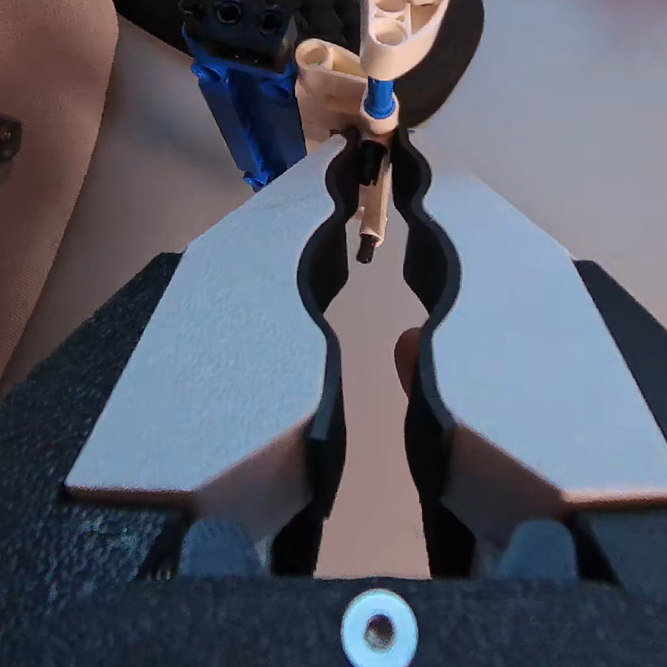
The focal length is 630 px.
**Question:** 50 centimetres — is pixel (201, 143) closer than that to the camera? Write 1 for yes and 0 for no.
**Answer:** 1

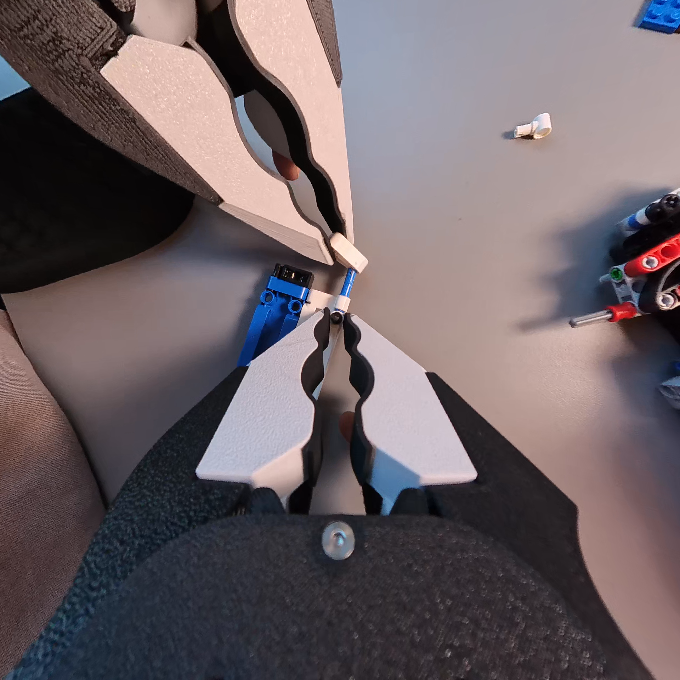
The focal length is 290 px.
**Question:** 15 centimetres — is pixel (228, 99) closer than that to the camera? Write 1 for yes and 0 for no.
**Answer:** 1

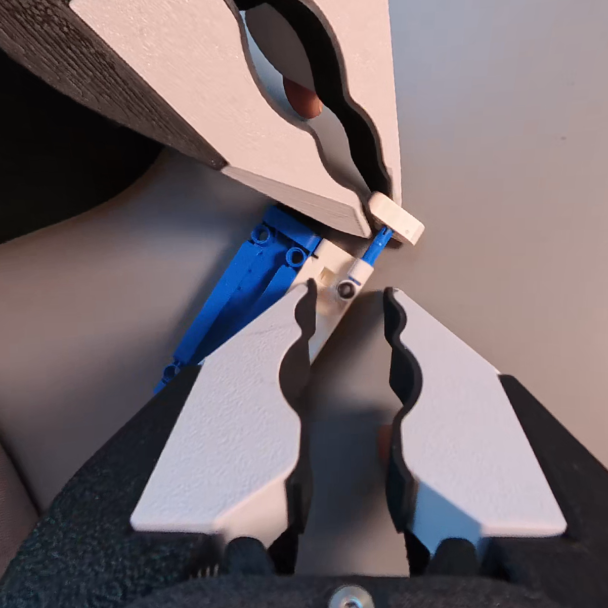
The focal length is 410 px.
**Question:** 24 centimetres — is pixel (385, 268) closer than that to the camera? Write 1 for yes and 0 for no.
**Answer:** 1

